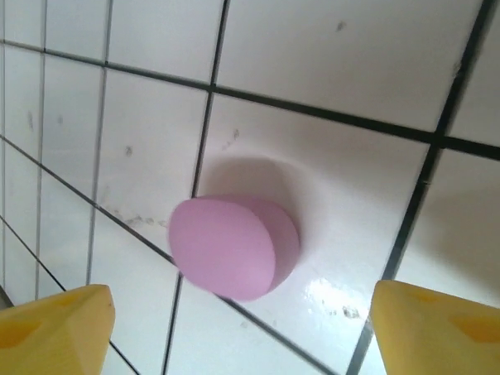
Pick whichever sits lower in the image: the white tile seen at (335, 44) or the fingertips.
The fingertips
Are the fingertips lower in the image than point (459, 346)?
No
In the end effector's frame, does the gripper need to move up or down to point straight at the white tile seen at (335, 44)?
Up
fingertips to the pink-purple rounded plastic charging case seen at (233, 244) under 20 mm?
No
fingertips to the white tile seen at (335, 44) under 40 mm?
No
